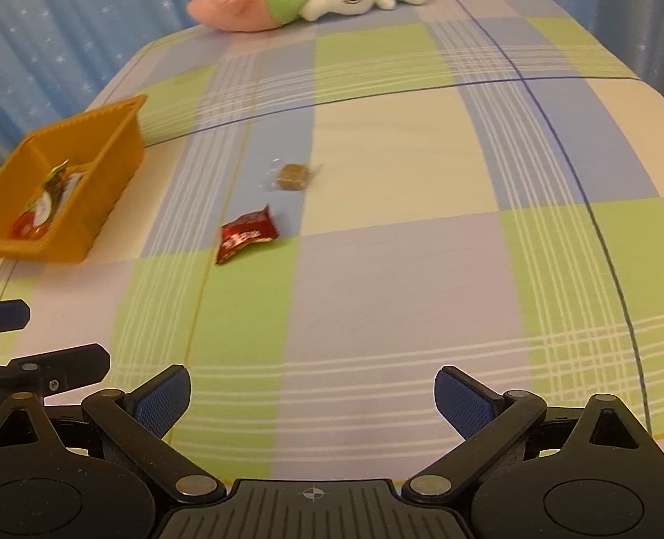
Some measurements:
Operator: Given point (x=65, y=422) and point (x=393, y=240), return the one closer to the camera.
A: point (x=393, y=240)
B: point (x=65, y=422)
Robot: B: point (x=65, y=422)
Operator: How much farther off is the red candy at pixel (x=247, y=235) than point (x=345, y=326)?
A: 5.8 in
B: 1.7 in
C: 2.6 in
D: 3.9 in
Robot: B: 1.7 in
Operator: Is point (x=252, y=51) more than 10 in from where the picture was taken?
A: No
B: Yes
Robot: B: Yes
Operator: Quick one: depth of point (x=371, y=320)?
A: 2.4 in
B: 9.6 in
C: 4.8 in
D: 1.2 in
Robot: B: 9.6 in
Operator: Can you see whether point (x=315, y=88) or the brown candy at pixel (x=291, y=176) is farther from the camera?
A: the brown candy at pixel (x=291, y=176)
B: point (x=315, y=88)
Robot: B: point (x=315, y=88)
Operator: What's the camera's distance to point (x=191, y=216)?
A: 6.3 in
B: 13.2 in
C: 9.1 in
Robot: B: 13.2 in
